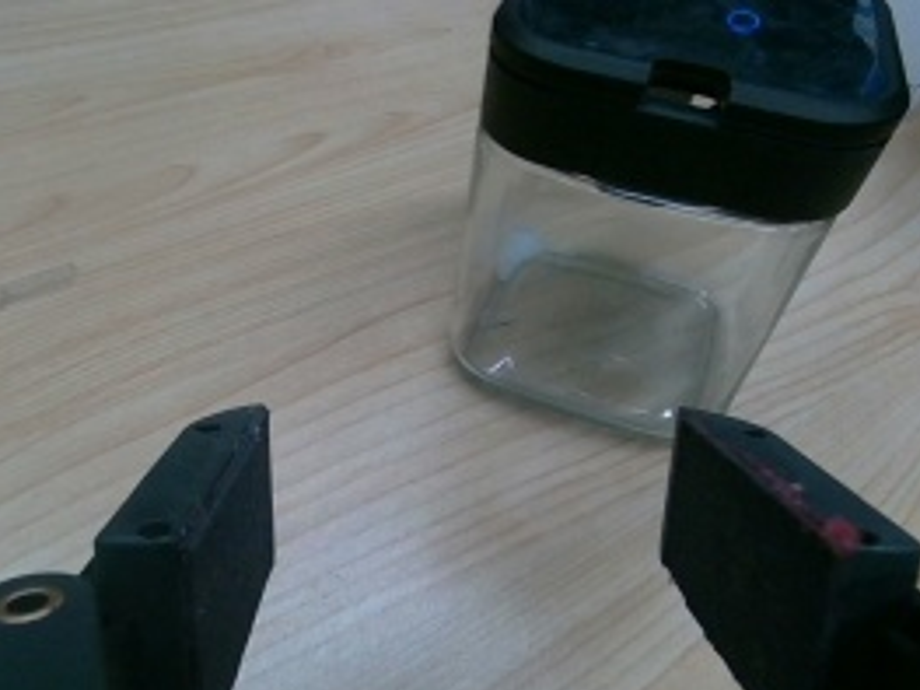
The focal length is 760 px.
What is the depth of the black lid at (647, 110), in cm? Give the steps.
Real span ~ 7.5 cm
Opposite edges: (484, 110), (904, 110)
Apparent span = 904 - 484 = 420 px
Distance = focal length * real span / apparent span = 760 * 7.5 / 420 = 13.6 cm
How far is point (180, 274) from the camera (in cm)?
21.9
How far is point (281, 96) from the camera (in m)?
0.29
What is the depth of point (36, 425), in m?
0.18
